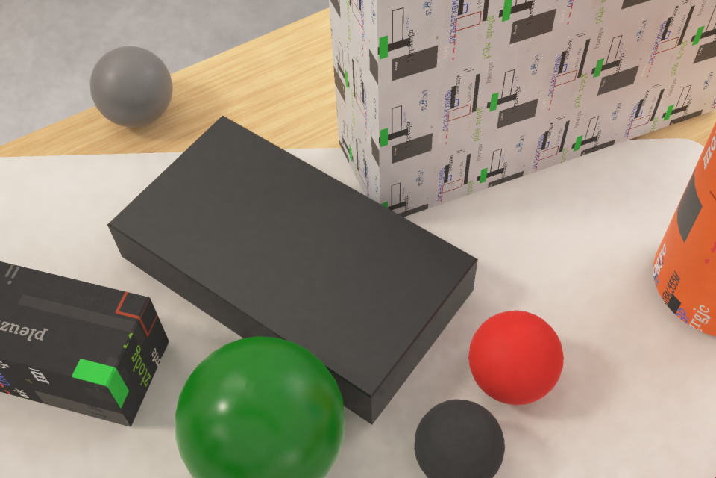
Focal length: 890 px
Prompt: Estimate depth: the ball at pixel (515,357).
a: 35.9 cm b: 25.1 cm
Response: a

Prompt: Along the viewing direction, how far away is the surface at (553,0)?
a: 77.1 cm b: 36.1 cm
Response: b

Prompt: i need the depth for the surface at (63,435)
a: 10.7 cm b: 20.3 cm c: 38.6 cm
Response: c

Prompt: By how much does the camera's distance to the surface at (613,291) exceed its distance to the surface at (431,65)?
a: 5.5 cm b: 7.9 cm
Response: a

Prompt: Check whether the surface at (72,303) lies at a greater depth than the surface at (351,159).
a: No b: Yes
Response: a

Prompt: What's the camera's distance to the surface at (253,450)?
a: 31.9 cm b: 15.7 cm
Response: a

